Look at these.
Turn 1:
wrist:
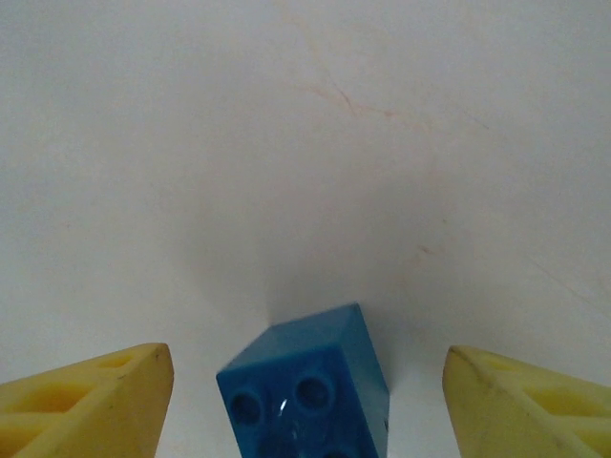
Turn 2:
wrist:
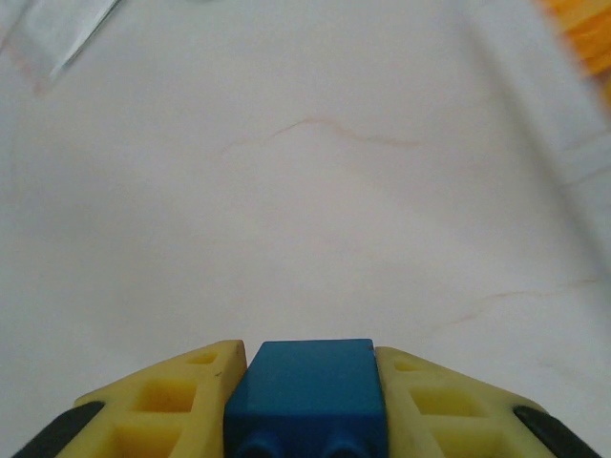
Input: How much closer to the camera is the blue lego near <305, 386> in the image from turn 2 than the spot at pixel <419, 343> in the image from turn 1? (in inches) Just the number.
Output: 1.7
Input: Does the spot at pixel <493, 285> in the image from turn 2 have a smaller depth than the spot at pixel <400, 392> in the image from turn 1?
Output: Nope
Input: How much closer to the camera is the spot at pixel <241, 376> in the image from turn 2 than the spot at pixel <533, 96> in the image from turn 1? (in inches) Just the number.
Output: 1.0
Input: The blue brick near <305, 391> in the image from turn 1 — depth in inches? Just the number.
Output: 3.2
